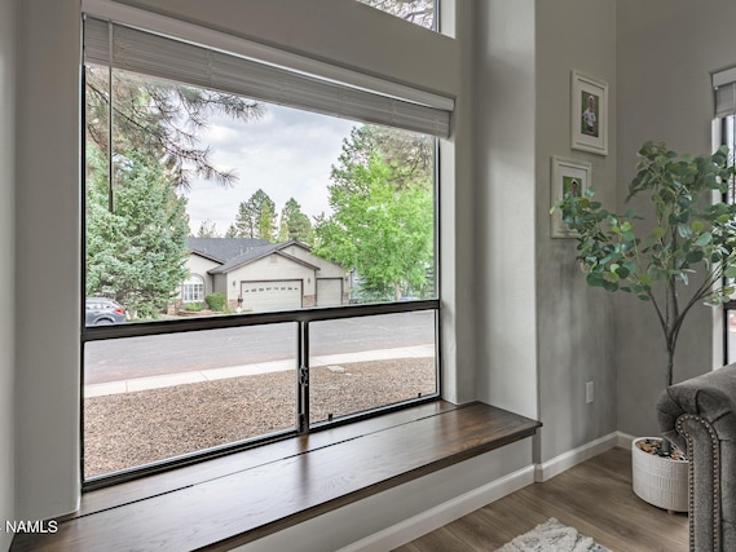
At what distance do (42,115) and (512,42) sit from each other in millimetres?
2170

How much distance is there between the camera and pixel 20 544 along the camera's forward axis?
1.38m

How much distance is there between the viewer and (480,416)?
2.38 m

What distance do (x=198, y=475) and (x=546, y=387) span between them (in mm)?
1703

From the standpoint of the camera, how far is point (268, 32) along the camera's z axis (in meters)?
1.89

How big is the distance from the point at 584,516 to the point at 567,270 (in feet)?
3.89

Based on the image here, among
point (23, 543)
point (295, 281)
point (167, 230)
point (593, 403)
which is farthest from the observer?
point (593, 403)

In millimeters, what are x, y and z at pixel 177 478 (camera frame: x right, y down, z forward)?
(-734, 784, 1748)

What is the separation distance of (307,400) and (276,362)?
0.24 meters

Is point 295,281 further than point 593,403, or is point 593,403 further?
point 593,403

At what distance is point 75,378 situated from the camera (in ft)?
5.02

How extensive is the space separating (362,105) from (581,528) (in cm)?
214

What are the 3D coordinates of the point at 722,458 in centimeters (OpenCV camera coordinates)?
(114, 59, 146)

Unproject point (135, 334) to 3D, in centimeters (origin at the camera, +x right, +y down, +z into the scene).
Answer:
(-90, 22, 175)

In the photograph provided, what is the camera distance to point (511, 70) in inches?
94.9

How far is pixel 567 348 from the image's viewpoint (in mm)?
2453

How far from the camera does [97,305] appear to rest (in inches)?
66.4

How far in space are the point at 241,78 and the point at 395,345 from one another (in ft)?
4.96

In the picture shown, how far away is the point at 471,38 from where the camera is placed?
8.50ft

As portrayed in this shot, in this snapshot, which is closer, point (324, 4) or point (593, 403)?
point (324, 4)

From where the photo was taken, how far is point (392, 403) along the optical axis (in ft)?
8.14

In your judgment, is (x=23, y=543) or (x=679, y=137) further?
(x=679, y=137)

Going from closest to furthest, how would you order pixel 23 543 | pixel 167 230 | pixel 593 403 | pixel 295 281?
pixel 23 543
pixel 167 230
pixel 295 281
pixel 593 403
